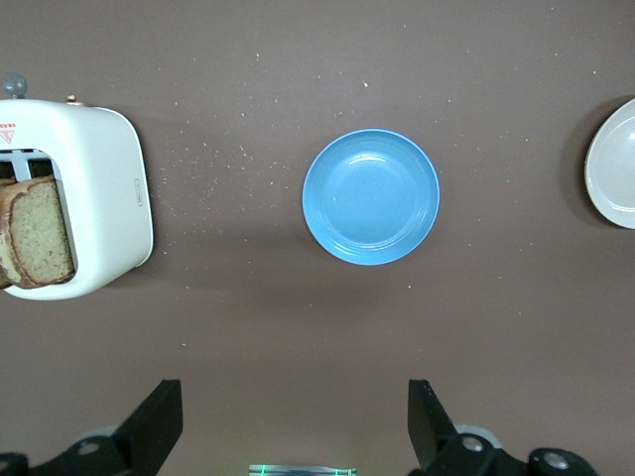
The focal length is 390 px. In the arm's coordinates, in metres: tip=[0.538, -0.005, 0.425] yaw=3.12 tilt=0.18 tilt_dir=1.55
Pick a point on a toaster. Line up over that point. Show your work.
Toaster: pixel (82, 144)
Spot straight below the gripper: (313, 210)
Error right in the picture ~ -0.247 m
Error up in the picture ~ 0.103 m
Picture right, in the arm's axes = (cos(yaw), sin(yaw)) = (cos(3.12), sin(3.12)) = (-1.000, 0.022)
Picture up, in the arm's axes = (-sin(yaw), cos(yaw)) = (-0.022, -1.000)
Move = error right * picture right + error up * picture up = -0.247 * (-1.000, 0.022) + 0.103 * (-0.022, -1.000) = (0.245, -0.108) m
New position = tip + move = (0.538, -0.005) + (0.245, -0.108) = (0.783, -0.113) m
Length of the move = sqrt(0.245**2 + (-0.108)**2) = 0.268 m
Lined up to begin with (within 0.02 m)? 0.268 >= 0.02, so no
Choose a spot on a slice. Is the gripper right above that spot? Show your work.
Slice: pixel (36, 260)
Spot straight below the gripper: (313, 210)
Error right in the picture ~ -0.275 m
Error up in the picture ~ -0.008 m
Picture right, in the arm's axes = (cos(yaw), sin(yaw)) = (cos(3.12), sin(3.12)) = (-1.000, 0.022)
Picture up, in the arm's axes = (-sin(yaw), cos(yaw)) = (-0.022, -1.000)
Move = error right * picture right + error up * picture up = -0.275 * (-1.000, 0.022) + (-0.008) * (-0.022, -1.000) = (0.275, 0.002) m
New position = tip + move = (0.538, -0.005) + (0.275, 0.002) = (0.813, -0.003) m
Length of the move = sqrt(0.275**2 + 0.002**2) = 0.275 m
Lined up (within 0.02 m)? 0.275 >= 0.02, so no
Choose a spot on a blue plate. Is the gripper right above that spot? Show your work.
Blue plate: pixel (371, 183)
Spot straight below the gripper: (313, 210)
Error right in the picture ~ 0.086 m
Error up in the picture ~ 0.036 m
Picture right, in the arm's axes = (cos(yaw), sin(yaw)) = (cos(3.12), sin(3.12)) = (-1.000, 0.022)
Picture up, in the arm's axes = (-sin(yaw), cos(yaw)) = (-0.022, -1.000)
Move = error right * picture right + error up * picture up = 0.086 * (-1.000, 0.022) + 0.036 * (-0.022, -1.000) = (-0.087, -0.034) m
New position = tip + move = (0.538, -0.005) + (-0.087, -0.034) = (0.451, -0.039) m
Length of the move = sqrt((-0.087)**2 + (-0.034)**2) = 0.093 m
Lined up (within 0.02 m)? 0.093 >= 0.02, so no
